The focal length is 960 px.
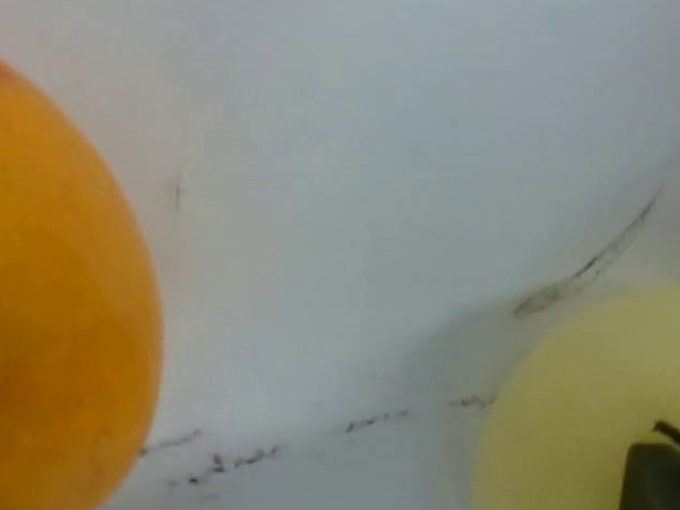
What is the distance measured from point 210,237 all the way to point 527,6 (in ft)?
0.182

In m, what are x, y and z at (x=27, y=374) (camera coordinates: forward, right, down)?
(0.094, -0.031, 0.012)

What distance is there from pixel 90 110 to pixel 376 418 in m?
0.062

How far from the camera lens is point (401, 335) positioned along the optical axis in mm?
142

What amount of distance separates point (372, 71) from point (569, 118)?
0.028 metres

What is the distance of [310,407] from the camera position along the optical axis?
145 mm

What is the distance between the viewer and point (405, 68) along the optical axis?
0.136 m

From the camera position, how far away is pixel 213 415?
0.480 ft

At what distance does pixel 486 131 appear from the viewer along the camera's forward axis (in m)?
0.136

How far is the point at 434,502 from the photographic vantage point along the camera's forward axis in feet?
0.479

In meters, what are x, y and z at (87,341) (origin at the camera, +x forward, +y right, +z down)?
(0.099, -0.026, 0.009)

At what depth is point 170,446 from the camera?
14.8cm

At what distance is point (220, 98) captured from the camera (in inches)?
5.44

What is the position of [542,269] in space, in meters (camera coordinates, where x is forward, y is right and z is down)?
(0.139, 0.029, 0.002)

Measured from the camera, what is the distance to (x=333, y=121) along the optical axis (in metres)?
0.138

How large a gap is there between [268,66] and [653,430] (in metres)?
0.071

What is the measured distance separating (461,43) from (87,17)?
53 millimetres

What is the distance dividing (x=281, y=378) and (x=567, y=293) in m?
0.044
